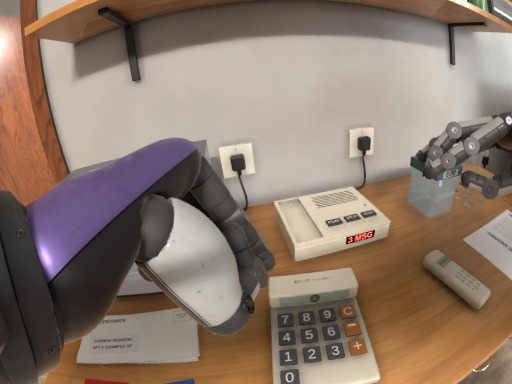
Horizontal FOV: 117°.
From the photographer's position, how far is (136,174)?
0.12 metres

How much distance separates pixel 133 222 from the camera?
10.5 cm

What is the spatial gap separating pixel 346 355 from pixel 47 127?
82.0cm

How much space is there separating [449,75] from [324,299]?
0.84 m

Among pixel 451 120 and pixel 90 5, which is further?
pixel 451 120

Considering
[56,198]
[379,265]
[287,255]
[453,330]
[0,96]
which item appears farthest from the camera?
[0,96]

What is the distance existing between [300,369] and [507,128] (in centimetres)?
44.6

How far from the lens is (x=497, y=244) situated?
382 mm

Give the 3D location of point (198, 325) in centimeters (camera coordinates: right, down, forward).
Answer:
(-9.5, 22.1, 36.7)

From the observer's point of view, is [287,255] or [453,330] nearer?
[453,330]

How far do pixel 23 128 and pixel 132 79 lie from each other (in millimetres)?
1486

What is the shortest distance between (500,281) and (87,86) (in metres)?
1.03

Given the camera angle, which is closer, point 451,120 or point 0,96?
point 451,120

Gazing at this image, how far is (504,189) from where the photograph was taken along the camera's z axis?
0.23 metres

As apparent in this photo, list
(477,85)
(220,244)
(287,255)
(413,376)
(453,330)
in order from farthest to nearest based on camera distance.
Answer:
(477,85) → (287,255) → (453,330) → (413,376) → (220,244)

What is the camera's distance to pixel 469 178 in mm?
272

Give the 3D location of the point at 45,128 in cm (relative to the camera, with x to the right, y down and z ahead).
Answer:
(-57.1, -17.2, 49.4)

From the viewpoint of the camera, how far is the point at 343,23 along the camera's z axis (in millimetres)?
523

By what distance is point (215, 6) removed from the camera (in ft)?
1.54

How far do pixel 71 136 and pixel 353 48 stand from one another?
791 mm

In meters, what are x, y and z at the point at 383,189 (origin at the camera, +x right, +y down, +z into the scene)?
(0.386, -0.008, 0.691)

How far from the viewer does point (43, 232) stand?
0.07 meters

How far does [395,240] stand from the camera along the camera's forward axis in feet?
1.59
